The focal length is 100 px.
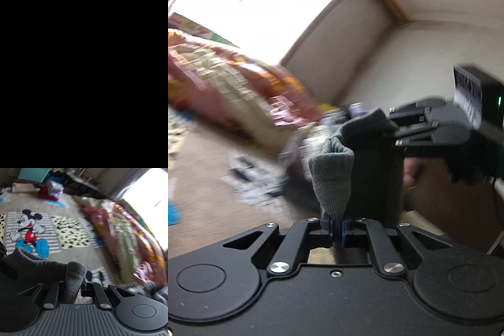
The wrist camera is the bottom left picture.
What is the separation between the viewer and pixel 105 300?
0.206ft

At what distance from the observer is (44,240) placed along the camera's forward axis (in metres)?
0.504

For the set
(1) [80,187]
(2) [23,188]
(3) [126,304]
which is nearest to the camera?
(3) [126,304]

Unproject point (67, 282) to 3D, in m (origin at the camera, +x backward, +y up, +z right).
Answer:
(-0.091, -0.030, -0.016)

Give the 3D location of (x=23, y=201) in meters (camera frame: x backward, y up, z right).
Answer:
(-0.567, 0.407, -0.462)

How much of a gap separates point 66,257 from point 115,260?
42.5cm

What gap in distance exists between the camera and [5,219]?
40.4 cm

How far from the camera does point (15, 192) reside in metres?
0.554

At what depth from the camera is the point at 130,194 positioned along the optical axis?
1486 mm

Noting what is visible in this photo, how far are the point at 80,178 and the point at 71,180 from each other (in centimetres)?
16.6

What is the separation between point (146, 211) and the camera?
4.451 ft

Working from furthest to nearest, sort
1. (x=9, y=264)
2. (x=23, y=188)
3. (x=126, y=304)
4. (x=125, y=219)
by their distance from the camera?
(x=125, y=219) > (x=23, y=188) > (x=9, y=264) > (x=126, y=304)

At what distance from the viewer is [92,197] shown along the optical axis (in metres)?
1.986

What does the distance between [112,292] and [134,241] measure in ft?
2.846

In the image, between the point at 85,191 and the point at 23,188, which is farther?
the point at 85,191

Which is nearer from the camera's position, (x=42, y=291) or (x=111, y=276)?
(x=42, y=291)

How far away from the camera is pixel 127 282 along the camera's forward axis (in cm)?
65.3

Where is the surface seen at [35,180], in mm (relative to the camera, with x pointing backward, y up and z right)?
(-1023, 1114, -715)

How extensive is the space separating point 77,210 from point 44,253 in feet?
2.205

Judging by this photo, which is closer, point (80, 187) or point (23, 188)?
point (23, 188)

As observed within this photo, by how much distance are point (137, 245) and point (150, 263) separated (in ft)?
0.698

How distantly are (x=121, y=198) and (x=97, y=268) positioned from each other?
63.61 inches

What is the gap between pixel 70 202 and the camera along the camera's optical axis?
0.988 m
